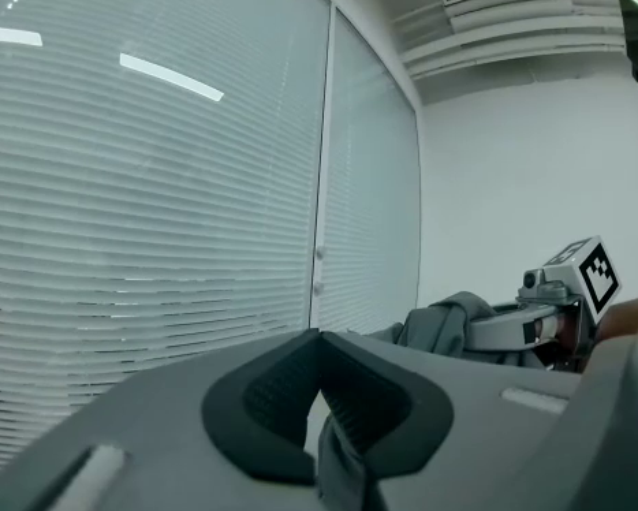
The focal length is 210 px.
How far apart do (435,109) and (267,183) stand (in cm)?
196.1

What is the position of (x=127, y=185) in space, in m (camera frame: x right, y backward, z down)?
(-0.336, -0.269, -0.115)

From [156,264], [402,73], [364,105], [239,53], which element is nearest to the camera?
[156,264]

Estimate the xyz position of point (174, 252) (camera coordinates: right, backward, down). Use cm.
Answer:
(-27.7, -34.8, -0.1)

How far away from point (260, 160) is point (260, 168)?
0.022m

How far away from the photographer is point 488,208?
123.9 cm

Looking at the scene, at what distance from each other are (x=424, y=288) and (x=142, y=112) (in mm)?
1757

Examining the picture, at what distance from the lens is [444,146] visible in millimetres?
1444

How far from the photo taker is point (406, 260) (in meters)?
1.231

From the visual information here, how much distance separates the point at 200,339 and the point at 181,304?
0.298ft

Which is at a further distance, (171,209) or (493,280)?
(493,280)

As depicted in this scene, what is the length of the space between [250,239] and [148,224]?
0.223 meters

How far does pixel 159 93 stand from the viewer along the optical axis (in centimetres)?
26.9

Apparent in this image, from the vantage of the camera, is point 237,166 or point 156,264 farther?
point 237,166

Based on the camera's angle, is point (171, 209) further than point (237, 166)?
No

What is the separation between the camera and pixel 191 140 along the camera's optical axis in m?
0.341

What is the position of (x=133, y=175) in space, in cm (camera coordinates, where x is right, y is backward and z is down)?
(-33.1, -27.3, -13.3)

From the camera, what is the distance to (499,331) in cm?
14.1

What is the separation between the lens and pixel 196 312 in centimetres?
38.8

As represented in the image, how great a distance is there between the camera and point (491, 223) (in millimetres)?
1228

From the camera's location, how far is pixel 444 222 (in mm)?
1435

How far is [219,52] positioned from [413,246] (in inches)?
55.17

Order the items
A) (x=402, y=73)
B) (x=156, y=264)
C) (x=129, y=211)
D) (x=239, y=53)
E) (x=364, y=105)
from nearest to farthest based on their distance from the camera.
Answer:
(x=129, y=211)
(x=156, y=264)
(x=239, y=53)
(x=364, y=105)
(x=402, y=73)
